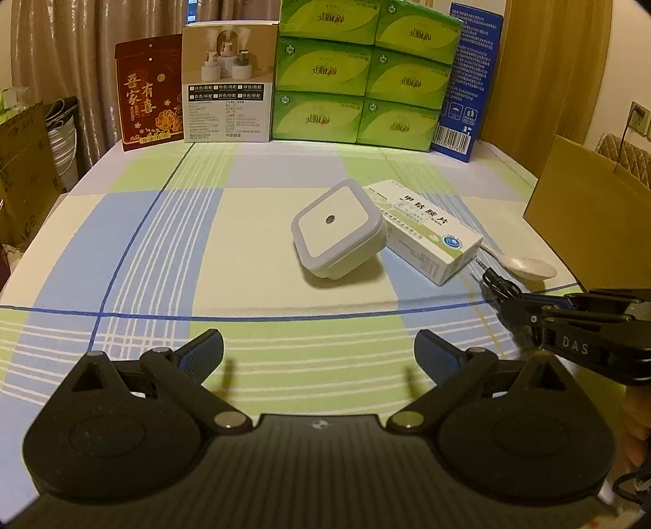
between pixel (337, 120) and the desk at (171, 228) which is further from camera pixel (337, 120)
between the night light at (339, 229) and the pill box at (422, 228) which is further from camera pill box
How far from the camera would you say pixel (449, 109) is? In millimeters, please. 435
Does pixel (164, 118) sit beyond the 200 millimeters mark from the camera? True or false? true
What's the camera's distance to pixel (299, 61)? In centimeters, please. 35.0
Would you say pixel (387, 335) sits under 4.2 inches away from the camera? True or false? false
